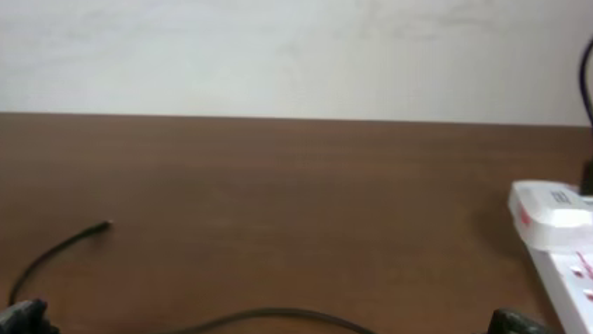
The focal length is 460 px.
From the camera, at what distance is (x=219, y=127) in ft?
2.040

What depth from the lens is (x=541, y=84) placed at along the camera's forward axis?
57.9 cm

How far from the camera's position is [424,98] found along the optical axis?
0.604 metres

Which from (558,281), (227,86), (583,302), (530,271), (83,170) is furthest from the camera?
(227,86)

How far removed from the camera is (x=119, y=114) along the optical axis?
66.4cm

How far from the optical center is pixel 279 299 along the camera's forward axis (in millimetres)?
341

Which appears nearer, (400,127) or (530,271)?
(530,271)

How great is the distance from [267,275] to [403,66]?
0.347 meters

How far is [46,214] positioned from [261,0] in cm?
35.0

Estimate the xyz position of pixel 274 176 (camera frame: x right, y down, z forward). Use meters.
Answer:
(-0.025, 0.010, 0.502)

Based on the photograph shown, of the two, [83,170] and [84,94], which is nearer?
[83,170]

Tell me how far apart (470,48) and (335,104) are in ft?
0.588

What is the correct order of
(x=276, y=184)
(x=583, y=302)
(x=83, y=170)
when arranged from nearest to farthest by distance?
(x=583, y=302)
(x=276, y=184)
(x=83, y=170)

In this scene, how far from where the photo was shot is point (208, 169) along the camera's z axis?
518mm

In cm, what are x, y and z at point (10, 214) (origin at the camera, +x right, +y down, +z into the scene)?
(-29.0, 4.8, 44.3)

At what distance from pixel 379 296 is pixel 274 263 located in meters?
0.088

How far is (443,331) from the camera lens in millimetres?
314

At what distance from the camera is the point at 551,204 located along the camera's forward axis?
340mm

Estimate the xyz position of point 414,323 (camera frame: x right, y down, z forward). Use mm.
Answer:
(81, 108, 320)

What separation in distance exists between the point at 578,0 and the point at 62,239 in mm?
605

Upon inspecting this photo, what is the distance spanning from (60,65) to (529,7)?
618 mm

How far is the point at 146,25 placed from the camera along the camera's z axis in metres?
0.594

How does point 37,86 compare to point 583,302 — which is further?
point 37,86
